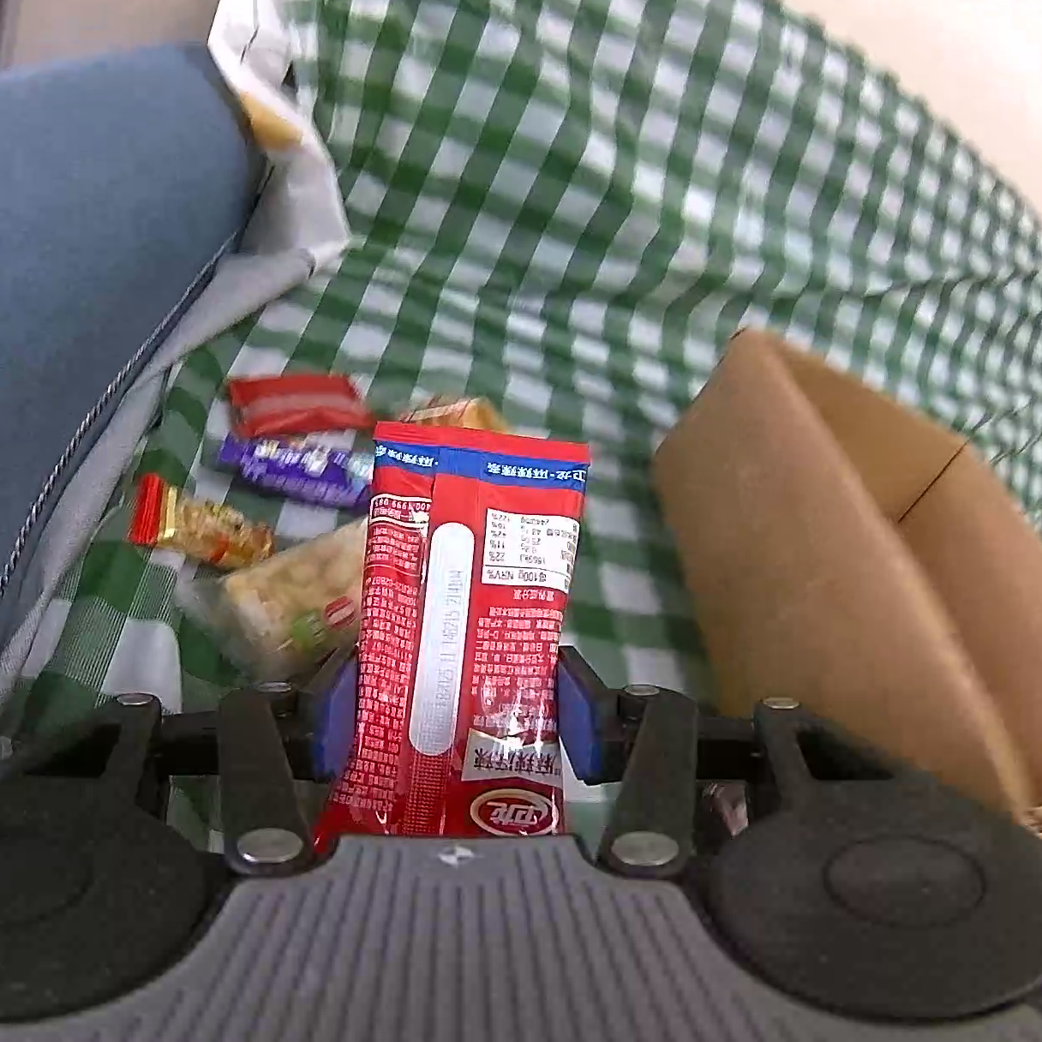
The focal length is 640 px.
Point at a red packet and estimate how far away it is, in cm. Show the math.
Pixel: (475, 516)
Edge pixels: (360, 635), (556, 649)
Size in the image = √((556 − 360)² + (649 − 635)²) = 196 px
Actual size ≈ 4.5 cm
Depth = focal length × actual size / size in the image = 640 × 4.5 / 196 = 14.7 cm
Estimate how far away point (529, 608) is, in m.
0.146
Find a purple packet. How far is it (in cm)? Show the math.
Pixel: (308, 473)
Edge pixels: (290, 498), (298, 444)
Size in the image = √((298 − 290)² + (498 − 444)²) = 55 px
Actual size ≈ 2.6 cm
Depth = focal length × actual size / size in the image = 640 × 2.6 / 55 = 30.3 cm
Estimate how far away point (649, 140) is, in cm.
51.9
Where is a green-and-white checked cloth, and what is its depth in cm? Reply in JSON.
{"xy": [598, 156], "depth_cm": 49.5}
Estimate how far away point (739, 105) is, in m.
0.507
